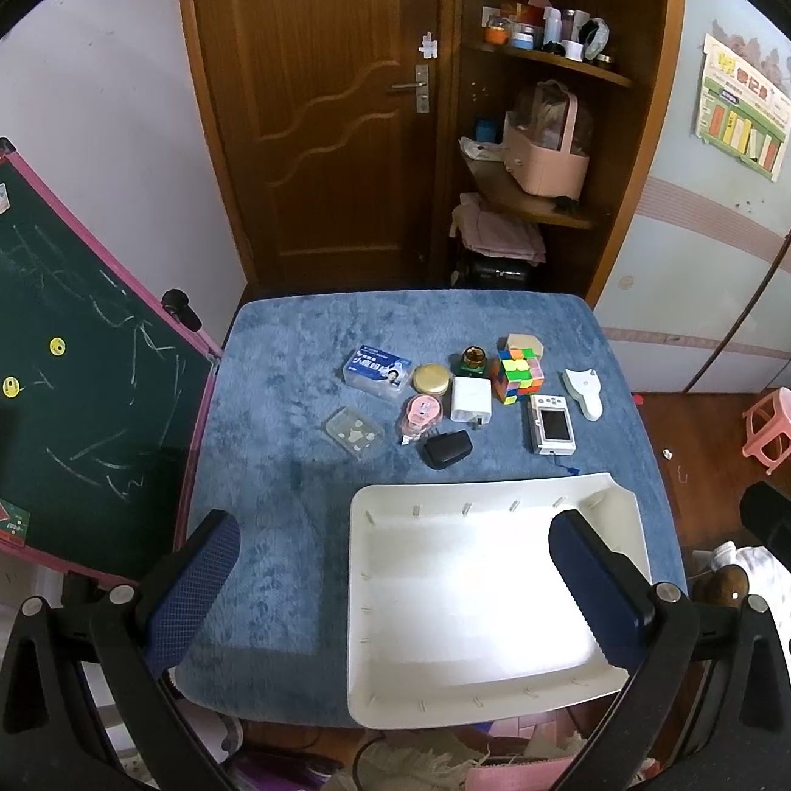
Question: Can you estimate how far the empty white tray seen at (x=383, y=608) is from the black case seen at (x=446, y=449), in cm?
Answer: I get 20.2 cm.

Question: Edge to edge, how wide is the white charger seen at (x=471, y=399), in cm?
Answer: Around 5.5 cm across.

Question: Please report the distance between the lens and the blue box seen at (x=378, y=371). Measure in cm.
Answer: Somewhere near 50.1 cm.

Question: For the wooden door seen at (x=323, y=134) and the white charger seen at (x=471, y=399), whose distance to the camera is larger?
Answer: It would be the wooden door.

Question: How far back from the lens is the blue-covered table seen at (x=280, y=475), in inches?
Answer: It's 17.8 in away.

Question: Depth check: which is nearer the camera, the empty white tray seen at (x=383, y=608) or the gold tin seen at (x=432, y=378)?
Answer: The empty white tray is closer to the camera.

